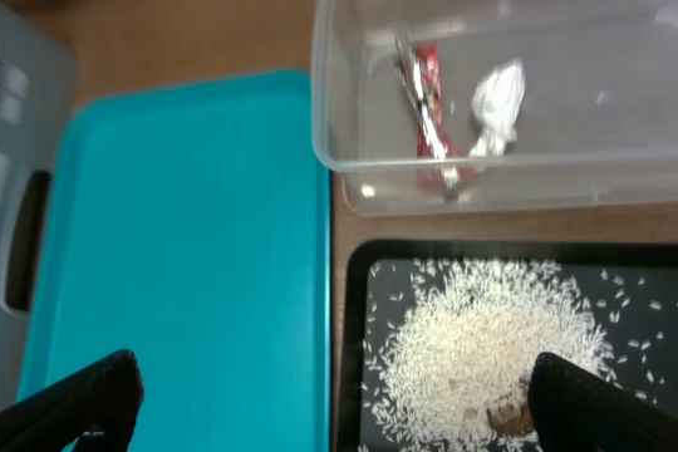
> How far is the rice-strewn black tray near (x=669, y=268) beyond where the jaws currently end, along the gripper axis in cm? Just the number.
18.6
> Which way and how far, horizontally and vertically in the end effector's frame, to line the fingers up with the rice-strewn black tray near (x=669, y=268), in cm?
right: 24.6, then down: 8.1
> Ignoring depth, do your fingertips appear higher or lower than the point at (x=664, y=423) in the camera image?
higher
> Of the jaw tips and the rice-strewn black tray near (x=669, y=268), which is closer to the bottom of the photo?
the jaw tips
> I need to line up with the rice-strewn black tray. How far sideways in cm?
right: 24.6
